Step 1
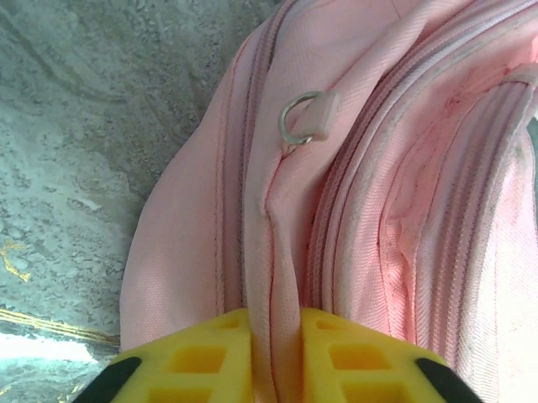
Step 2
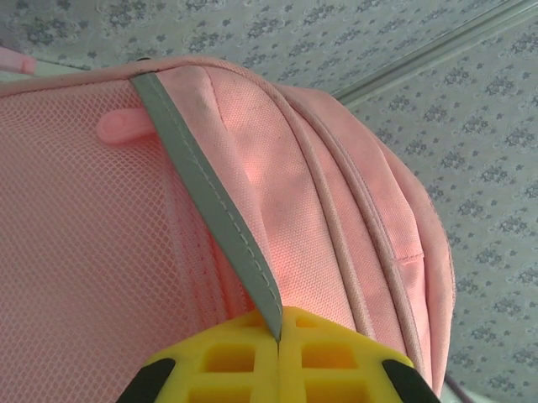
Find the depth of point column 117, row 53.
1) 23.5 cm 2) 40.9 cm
2) 40.9 cm
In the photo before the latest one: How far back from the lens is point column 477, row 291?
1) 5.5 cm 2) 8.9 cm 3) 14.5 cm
2) 8.9 cm
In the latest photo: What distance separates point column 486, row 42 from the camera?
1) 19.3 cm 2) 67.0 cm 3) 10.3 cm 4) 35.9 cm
2) 67.0 cm
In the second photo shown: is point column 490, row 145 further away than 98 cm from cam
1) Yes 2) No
2) No
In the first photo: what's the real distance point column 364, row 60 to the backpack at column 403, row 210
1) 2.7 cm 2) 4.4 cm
2) 4.4 cm
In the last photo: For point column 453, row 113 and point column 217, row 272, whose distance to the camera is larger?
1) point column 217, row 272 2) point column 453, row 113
2) point column 453, row 113
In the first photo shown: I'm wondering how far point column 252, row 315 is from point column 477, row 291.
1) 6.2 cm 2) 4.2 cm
1) 6.2 cm
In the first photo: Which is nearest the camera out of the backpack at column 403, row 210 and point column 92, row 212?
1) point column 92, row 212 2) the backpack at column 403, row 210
2) the backpack at column 403, row 210
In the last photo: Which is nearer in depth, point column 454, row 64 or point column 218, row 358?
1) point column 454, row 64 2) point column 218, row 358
2) point column 218, row 358
